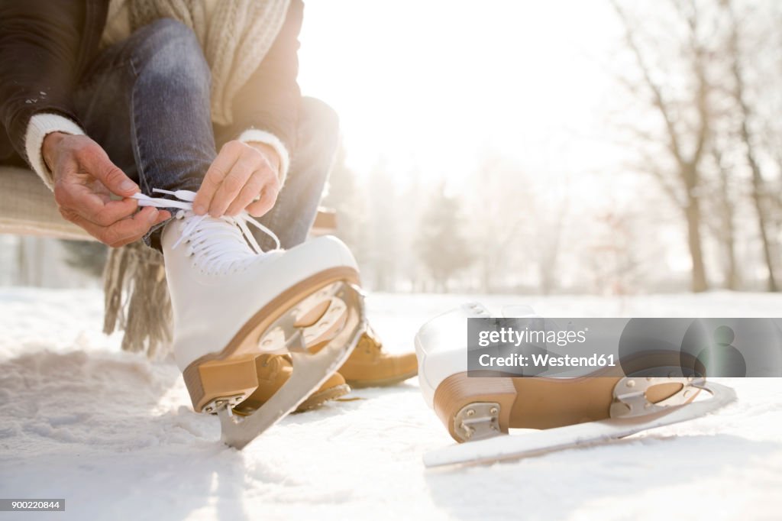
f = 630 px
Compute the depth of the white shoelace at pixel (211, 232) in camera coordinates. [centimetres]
Around 57.8 centimetres.
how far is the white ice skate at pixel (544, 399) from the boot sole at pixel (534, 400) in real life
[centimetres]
Around 1.0 centimetres.
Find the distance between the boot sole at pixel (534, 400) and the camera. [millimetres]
Around 572 millimetres.
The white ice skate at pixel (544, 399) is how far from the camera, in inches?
Around 22.6 inches.
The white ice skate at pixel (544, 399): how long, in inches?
Around 11.0 inches.
